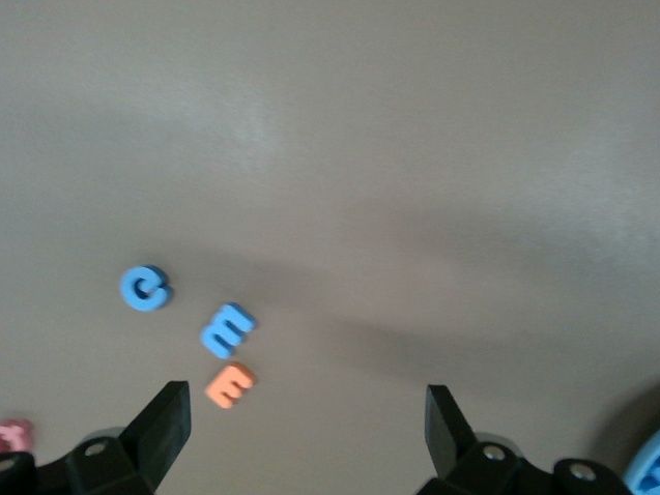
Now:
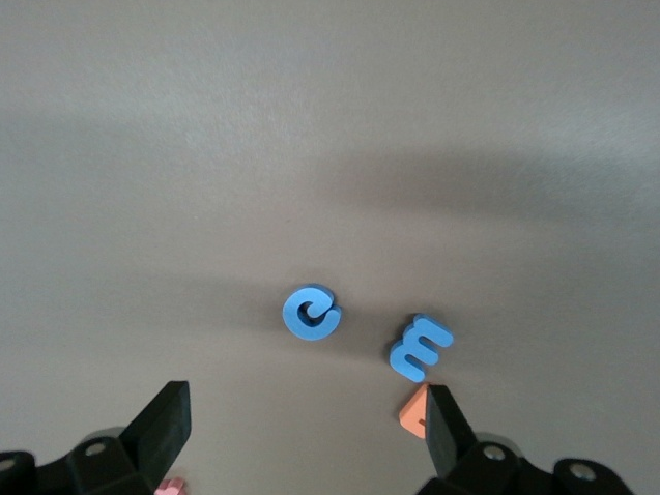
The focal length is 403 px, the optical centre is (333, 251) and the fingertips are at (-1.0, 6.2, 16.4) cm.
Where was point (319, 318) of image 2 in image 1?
[149, 293]
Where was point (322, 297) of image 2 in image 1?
[154, 277]
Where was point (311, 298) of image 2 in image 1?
[145, 276]
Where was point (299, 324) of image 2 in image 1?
[132, 295]
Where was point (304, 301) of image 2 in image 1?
[138, 277]
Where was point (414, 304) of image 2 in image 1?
[229, 294]
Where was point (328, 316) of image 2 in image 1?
[158, 293]
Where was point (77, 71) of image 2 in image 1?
out of view
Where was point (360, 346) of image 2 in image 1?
[178, 321]
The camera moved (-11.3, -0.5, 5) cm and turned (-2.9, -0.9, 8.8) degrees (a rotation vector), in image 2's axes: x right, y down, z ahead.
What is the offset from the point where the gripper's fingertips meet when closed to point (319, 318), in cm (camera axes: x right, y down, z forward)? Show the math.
In image 1: (149, 293)
Lens distortion: small
With the camera's turn undone = (149, 293) rotated by (2.9, 0.9, -8.8) degrees = (164, 299)
Parallax in x = 164 − 319 = -155 px
Pixels from centre = 164 − 333 = -169 px
Depth = (focal length × move right − pixels from centre × move ahead) ÷ parallax = (403 × (-11.3) − (-169) × 5) ÷ (-155) = (-4553.9 − (-845)) ÷ (-155) = -3708.9 ÷ (-155) = 23.9 cm
Right of the camera = (x − centre x) × depth ÷ focal length = (319 − 333) × 23.9 ÷ 403 = -0.8 cm
Down from the camera = (y − centre y) × depth ÷ focal length = (318 − 251) × 23.9 ÷ 403 = 4.0 cm
Offset = (right, down, depth) − fingertips = (-0.8, 4.0, 23.9) − (-1.0, 6.2, 16.4) = (0.2, -2.2, 7.5) cm
Between the fingers? no
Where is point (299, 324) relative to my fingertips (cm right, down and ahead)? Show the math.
In image 1: (132, 295)
Lens distortion: small
With the camera's turn undone = (132, 295) rotated by (2.9, 0.9, -8.8) degrees = (148, 304)
Parallax in x = 148 − 299 = -151 px
Pixels from centre = 148 − 333 = -185 px
Depth = (focal length × move right − pixels from centre × move ahead) ÷ parallax = (403 × (-11.3) − (-185) × 5) ÷ (-151) = (-4553.9 − (-925)) ÷ (-151) = -3628.9 ÷ (-151) = 24.0 cm
Right of the camera = (x − centre x) × depth ÷ focal length = (299 − 333) × 24.0 ÷ 403 = -2.0 cm
Down from the camera = (y − centre y) × depth ÷ focal length = (324 − 251) × 24.0 ÷ 403 = 4.3 cm
Offset = (right, down, depth) − fingertips = (-2.0, 4.3, 24.0) − (-1.0, 6.2, 16.4) = (-1.0, -1.9, 7.6) cm
Between the fingers? no
